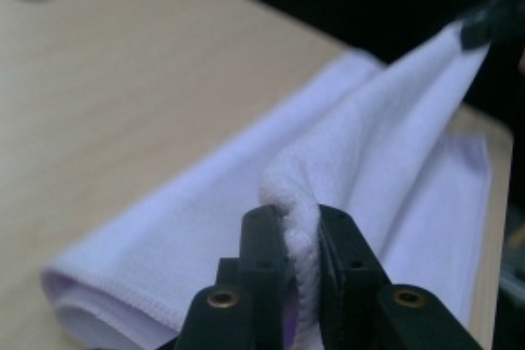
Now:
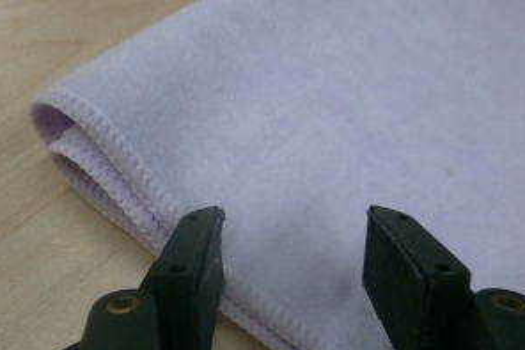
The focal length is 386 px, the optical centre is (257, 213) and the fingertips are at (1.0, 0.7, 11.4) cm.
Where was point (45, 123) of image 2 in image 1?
[50, 288]
